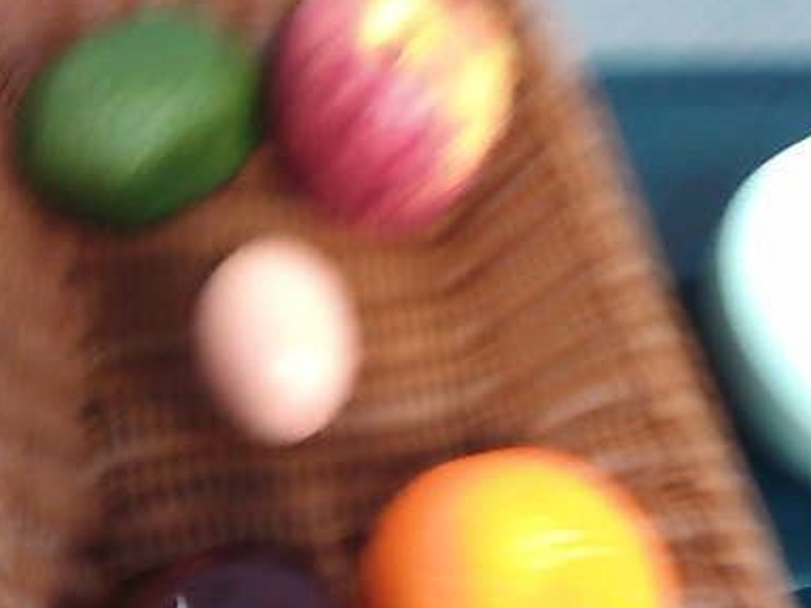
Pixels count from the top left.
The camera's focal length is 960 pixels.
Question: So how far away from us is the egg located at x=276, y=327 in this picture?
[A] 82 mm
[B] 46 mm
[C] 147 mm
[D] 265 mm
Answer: D

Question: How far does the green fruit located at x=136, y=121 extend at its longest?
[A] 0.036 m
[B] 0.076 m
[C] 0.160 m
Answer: B

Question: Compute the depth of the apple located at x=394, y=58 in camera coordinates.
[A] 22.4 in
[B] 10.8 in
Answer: B

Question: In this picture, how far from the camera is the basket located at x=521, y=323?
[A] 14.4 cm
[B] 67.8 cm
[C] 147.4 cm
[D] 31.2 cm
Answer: D

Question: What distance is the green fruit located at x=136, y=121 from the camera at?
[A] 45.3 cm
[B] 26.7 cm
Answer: B

